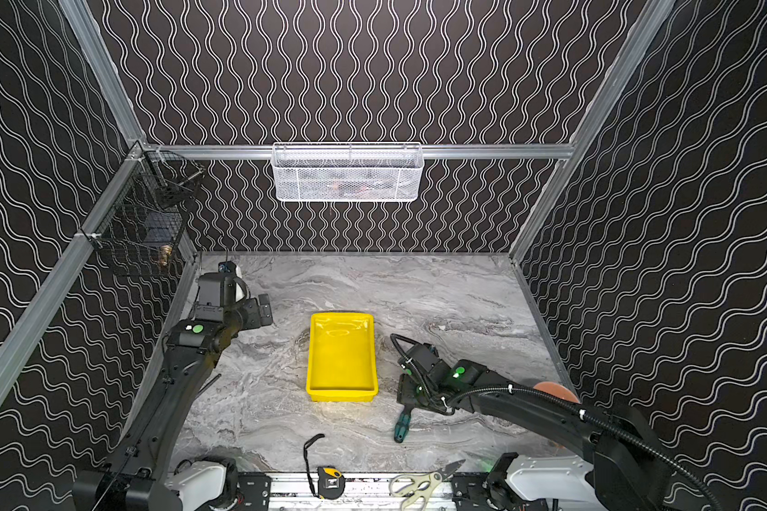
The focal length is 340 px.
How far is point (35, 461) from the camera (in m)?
0.62
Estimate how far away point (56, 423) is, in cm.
66.8
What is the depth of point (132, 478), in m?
0.39
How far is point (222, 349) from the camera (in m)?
0.56
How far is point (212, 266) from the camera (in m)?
1.20
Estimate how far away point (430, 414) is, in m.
0.87
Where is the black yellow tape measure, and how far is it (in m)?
(331, 481), 0.748 m
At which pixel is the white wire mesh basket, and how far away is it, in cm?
(332, 166), 60.6 cm
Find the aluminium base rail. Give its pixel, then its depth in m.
(423, 493), 0.755 m
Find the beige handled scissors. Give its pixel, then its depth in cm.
(414, 490), 76.3 cm
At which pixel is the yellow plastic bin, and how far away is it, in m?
(342, 362), 0.971 m
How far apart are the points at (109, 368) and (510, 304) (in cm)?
114.5
